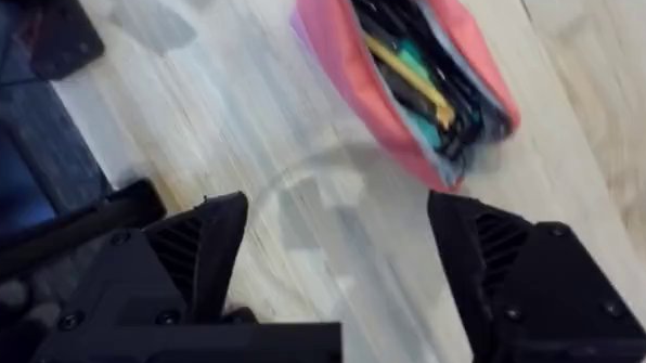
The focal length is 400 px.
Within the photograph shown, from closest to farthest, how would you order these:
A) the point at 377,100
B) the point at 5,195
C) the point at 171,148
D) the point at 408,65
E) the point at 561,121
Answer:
the point at 377,100
the point at 408,65
the point at 561,121
the point at 171,148
the point at 5,195

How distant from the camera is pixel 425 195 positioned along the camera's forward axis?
39.6cm

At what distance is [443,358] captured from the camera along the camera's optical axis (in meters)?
0.420

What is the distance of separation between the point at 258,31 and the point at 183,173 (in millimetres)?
163

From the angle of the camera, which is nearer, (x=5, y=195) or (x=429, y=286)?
(x=429, y=286)

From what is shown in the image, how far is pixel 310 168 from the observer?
1.323 ft

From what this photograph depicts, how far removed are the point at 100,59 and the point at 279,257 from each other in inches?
10.73

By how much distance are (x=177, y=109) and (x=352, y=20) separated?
0.687ft

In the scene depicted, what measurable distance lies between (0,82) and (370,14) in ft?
5.095

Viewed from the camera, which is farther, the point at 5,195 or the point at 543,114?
the point at 5,195

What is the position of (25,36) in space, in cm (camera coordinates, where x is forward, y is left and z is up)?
(40.1, 29.6, 14.5)

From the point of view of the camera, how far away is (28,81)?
1.372 metres

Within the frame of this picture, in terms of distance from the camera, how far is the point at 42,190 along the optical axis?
1417 mm

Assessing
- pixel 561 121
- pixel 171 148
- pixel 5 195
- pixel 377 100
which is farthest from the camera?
pixel 5 195

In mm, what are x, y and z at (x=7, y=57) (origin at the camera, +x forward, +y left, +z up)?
(1368, 1069, 419)

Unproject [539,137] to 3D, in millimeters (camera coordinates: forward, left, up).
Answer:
(377, -209, 43)

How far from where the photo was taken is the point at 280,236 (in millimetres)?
417

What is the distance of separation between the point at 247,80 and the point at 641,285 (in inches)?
17.46

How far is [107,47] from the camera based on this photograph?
404mm

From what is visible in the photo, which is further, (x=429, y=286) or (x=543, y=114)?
(x=429, y=286)

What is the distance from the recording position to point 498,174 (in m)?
0.386

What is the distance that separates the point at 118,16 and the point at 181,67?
8.0 cm

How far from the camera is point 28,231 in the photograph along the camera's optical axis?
289mm
